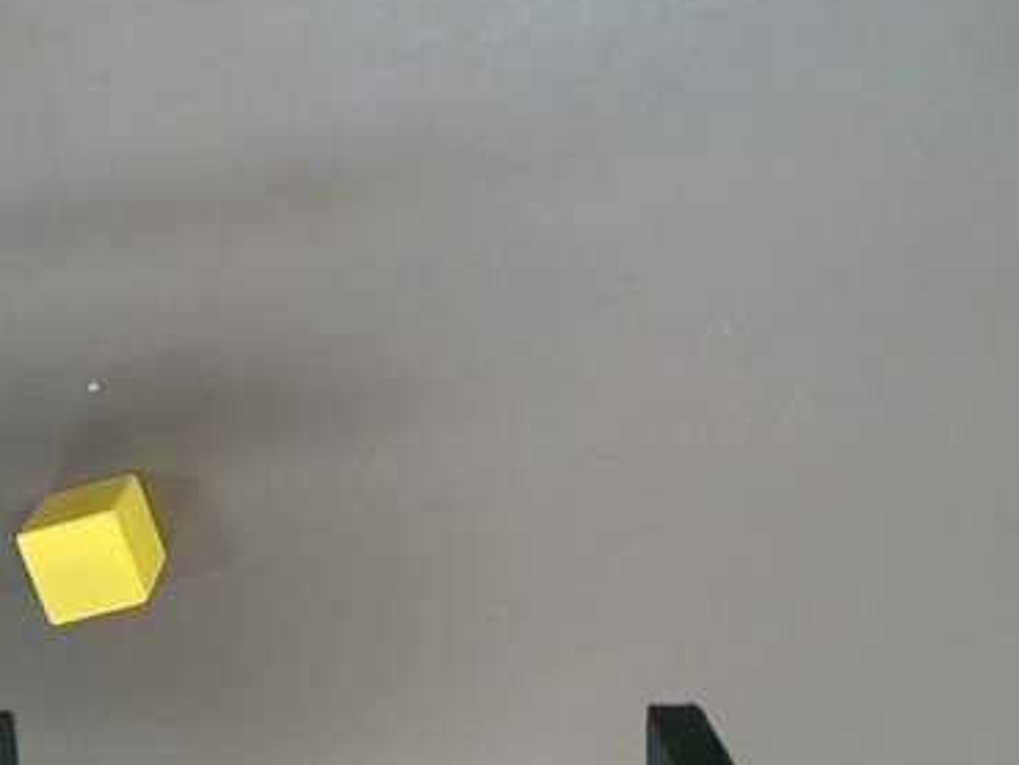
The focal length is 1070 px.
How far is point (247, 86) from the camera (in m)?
0.485
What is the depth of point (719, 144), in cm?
49.2
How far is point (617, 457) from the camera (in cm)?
53.2
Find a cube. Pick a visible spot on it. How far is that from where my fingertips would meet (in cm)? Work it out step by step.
Where the fingertips would meet: pixel (334, 727), depth ≈ 16.4 cm
Cube: pixel (89, 545), depth ≈ 49.0 cm
Ahead = object depth − fingertip depth = 49.0 − 16.4 = 32.6 cm
Right of the fingertips ≈ -13.4 cm
Down from the fingertips ≈ 3.5 cm
Total distance = √(ahead² + right² + down²) = √(32.6² + (-13.4)² + 3.5²) = 35.4 cm
